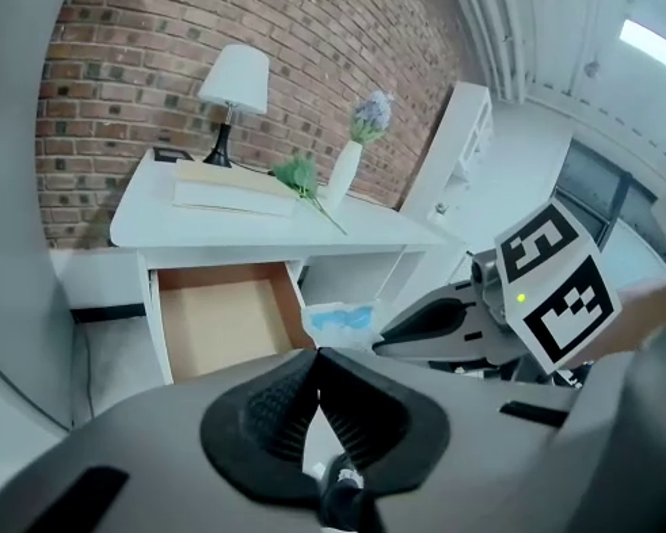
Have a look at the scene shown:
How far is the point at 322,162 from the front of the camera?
39.27 inches

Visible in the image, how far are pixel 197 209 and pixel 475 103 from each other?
6.633 feet

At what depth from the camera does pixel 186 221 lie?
0.235 metres

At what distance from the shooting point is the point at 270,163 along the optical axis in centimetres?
81.6

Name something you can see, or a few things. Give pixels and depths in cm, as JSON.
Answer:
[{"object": "drawer", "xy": [225, 319], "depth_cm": 42.4}]

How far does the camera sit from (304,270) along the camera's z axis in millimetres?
1286

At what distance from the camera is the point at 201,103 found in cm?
49.0

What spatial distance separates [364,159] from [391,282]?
0.782 m

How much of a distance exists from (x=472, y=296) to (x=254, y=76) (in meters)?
0.688

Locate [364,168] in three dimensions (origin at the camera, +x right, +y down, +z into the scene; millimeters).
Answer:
(211, -630, 1242)

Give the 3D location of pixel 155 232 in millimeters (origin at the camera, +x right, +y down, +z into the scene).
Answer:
(-210, -38, 190)

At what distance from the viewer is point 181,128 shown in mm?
495

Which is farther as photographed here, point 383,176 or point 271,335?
point 383,176

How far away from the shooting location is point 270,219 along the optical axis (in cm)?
35.2

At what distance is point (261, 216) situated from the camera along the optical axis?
34.5 cm

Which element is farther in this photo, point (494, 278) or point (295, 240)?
point (295, 240)

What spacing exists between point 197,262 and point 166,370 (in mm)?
180

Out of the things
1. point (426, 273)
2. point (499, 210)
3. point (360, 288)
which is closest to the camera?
point (360, 288)
